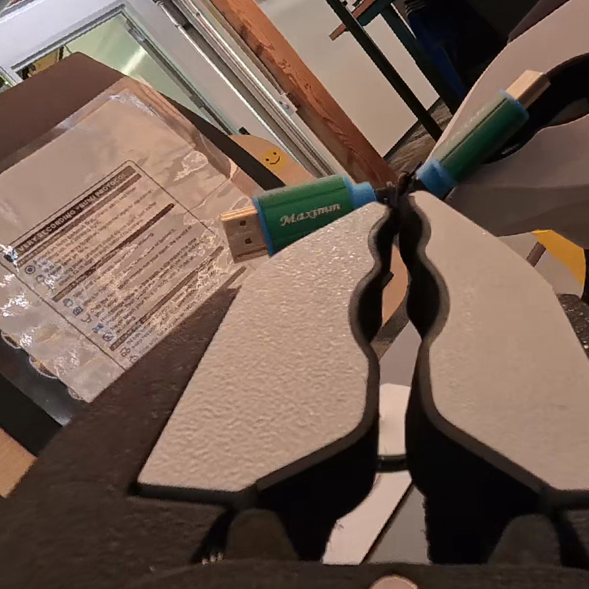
Given the surface at (339, 422) and the surface at (95, 160), return the one closer to the camera. Answer in a sentence. -> It looks like the surface at (339, 422) is nearer.
How far is the surface at (539, 326) from where the picture was taken? Tell me briefly. -> Close to 0.083 m.
Which is nearer to us in this shot, the surface at (586, 204) or the surface at (347, 312)? Answer in a sentence. -> The surface at (347, 312) is the nearer one.
Depth of the surface at (161, 445) from the viewer? Tell me briefly. -> Looks like 0.075 m.
How much is the distance from the surface at (347, 312) to the surface at (339, 422)? Tell me briefly. -> roughly 0.023 m
At what distance from the camera does the surface at (547, 498) appear? Answer in a sentence. -> I'd say 0.061 m.
